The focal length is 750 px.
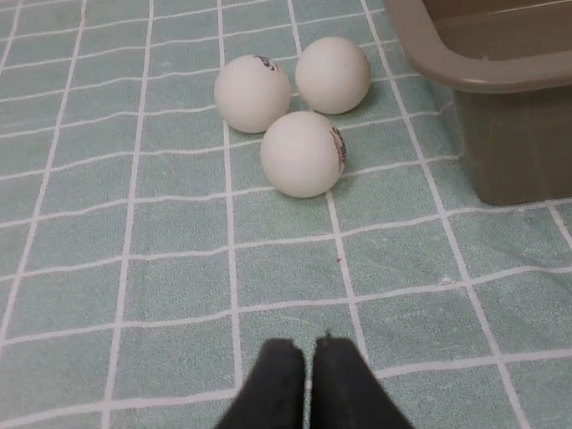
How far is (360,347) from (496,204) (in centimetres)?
9.6

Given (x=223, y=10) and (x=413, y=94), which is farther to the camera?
(x=223, y=10)

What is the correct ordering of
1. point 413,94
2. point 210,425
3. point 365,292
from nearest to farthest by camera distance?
point 210,425, point 365,292, point 413,94

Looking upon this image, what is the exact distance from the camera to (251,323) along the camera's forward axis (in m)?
0.300

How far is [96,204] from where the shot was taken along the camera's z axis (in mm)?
366

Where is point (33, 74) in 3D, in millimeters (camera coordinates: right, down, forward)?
(-155, -87, 466)

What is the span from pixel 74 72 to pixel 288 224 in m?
0.201

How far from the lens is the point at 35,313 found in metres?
0.318

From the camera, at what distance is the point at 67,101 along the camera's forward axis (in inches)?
17.30

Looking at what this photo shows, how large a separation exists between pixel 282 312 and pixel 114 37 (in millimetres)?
267

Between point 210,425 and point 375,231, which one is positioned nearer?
point 210,425

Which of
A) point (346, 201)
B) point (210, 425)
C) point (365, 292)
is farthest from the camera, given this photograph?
point (346, 201)

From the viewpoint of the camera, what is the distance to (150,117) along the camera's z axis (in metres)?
0.419

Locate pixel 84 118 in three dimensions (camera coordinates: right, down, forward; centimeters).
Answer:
(-11.3, -5.4, 42.4)

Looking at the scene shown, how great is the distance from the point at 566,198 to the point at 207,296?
0.162 meters

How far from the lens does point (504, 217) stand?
328mm

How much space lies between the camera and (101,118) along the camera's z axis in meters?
0.422

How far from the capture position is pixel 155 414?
0.274 m

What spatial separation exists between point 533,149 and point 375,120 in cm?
11.1

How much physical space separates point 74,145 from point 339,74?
0.480 feet

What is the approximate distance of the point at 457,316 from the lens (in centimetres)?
29.2

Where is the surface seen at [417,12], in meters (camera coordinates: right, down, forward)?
(0.052, -0.080, 0.298)

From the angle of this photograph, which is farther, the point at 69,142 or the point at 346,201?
the point at 69,142
